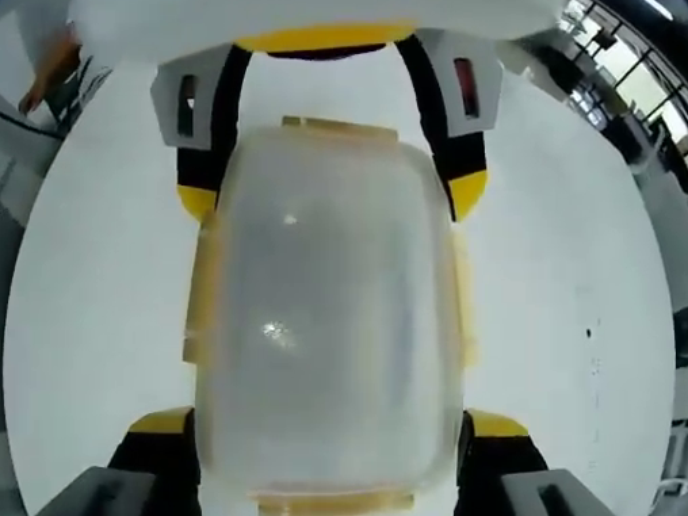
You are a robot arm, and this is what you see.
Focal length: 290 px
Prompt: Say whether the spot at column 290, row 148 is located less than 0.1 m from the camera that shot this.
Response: nope

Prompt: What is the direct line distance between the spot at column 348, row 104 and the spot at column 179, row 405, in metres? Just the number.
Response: 0.291

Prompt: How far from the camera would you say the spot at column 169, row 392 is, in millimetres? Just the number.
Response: 140

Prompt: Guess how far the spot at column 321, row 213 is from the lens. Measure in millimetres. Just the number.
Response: 140

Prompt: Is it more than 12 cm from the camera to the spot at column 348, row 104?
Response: yep

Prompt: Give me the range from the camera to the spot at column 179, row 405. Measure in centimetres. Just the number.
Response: 13.8

